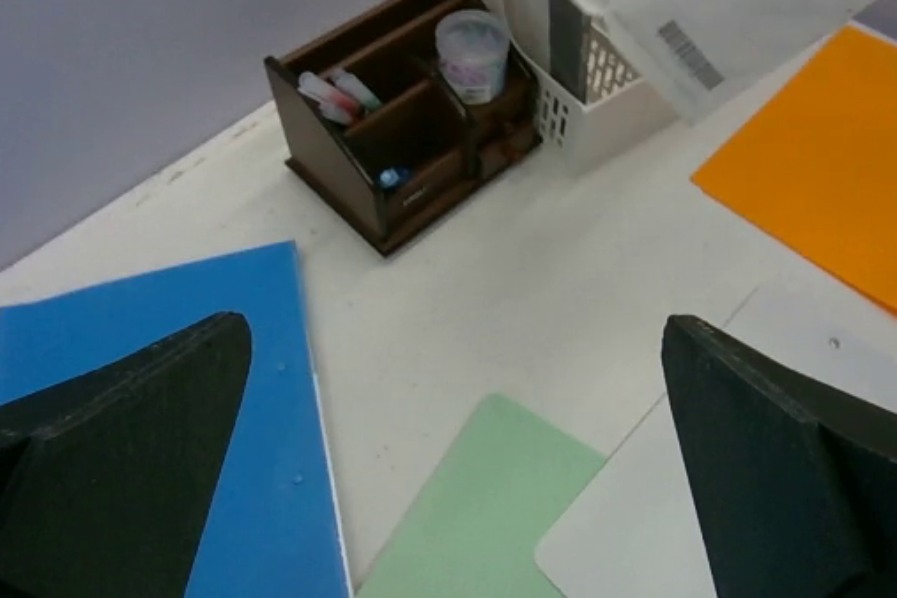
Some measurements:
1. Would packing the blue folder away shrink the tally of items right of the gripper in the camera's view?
no
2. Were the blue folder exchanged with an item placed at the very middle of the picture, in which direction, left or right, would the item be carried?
left
